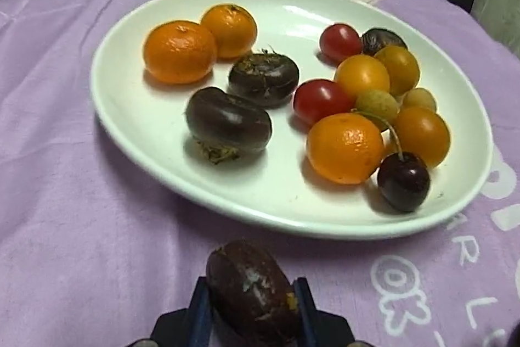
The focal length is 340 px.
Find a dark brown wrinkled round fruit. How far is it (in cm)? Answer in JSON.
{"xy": [252, 294], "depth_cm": 9.7}
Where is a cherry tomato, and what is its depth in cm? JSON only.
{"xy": [340, 41], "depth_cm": 21.8}
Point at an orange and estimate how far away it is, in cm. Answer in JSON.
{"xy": [179, 48], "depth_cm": 17.7}
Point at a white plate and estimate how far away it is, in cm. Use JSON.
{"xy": [267, 190], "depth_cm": 16.0}
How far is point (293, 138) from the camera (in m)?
0.18
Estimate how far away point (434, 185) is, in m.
0.17
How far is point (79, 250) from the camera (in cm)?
13.7
